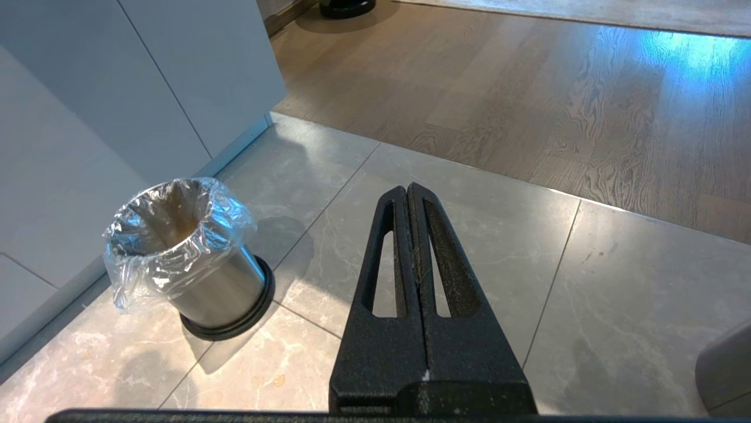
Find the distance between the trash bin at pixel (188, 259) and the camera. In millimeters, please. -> 623 millimeters
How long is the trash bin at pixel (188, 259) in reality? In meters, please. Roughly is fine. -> 0.35 meters
